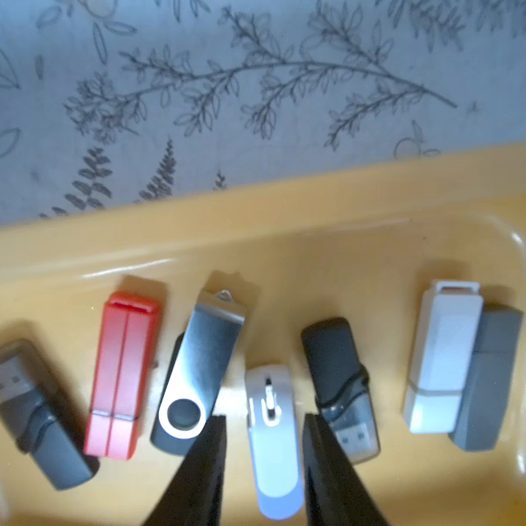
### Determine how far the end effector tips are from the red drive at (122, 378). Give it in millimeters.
51mm.

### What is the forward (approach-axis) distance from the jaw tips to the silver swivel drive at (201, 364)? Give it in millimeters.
10mm.

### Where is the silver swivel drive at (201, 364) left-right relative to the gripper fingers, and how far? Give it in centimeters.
2.1cm left.

